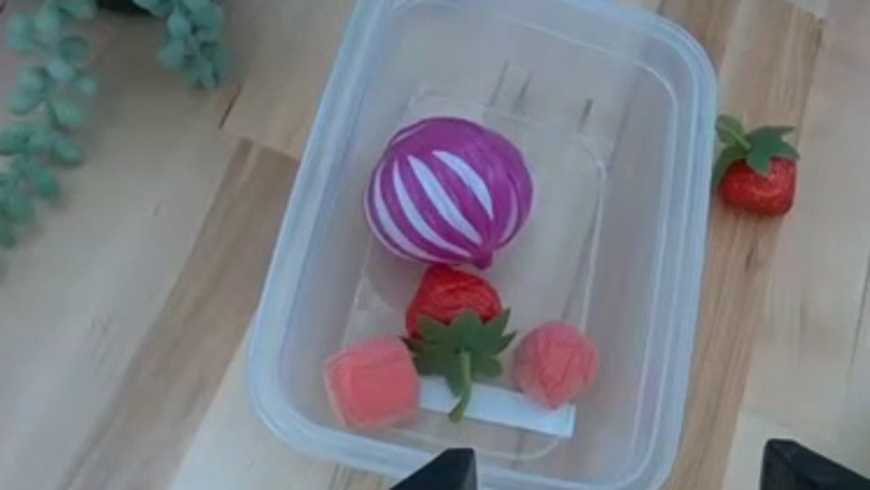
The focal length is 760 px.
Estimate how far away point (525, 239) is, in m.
0.285
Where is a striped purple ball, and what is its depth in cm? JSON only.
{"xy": [448, 201], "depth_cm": 22.5}
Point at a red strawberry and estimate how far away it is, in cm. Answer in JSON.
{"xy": [453, 292], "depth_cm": 23.8}
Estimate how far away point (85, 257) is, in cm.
24.0
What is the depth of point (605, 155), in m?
0.305
